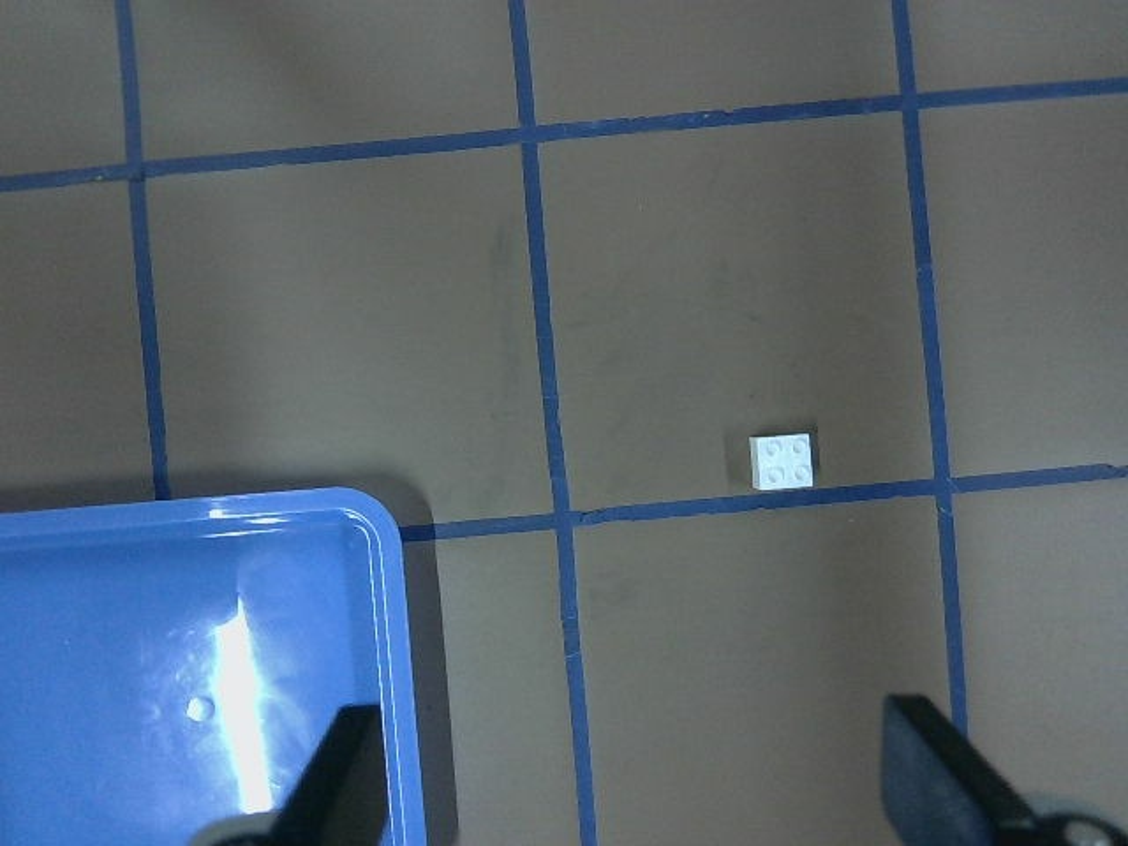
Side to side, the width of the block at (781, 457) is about 3.5 cm.
